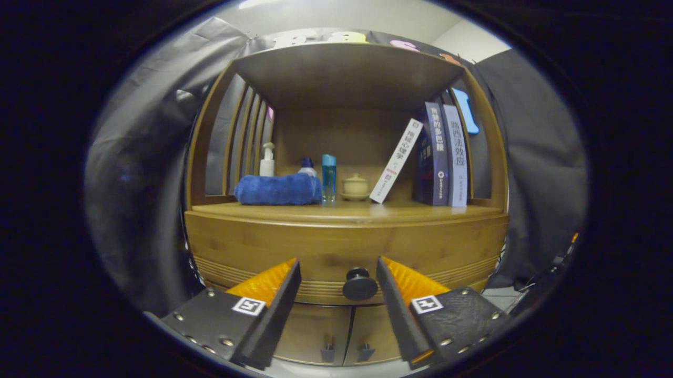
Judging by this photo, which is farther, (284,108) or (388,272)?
(284,108)

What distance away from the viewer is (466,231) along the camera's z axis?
194 mm

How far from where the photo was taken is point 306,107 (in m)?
0.529

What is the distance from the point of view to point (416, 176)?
462 mm

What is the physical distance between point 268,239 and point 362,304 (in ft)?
0.519

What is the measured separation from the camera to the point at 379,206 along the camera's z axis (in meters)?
0.343

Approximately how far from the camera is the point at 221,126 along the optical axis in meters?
0.521

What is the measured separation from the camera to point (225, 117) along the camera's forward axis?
1.738 feet

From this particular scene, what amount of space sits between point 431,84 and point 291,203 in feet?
1.659

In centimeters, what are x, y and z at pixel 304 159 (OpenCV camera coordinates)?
(-11.0, -12.8, 50.4)

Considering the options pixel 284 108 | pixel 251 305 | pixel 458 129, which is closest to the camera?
pixel 251 305

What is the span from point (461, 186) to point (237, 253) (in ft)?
1.308

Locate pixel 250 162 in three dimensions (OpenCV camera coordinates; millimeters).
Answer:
(-244, -104, 412)

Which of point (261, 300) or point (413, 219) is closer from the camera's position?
point (261, 300)

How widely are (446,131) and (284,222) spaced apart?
0.365m

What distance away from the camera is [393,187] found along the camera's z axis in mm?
540

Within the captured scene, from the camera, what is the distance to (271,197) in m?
0.298
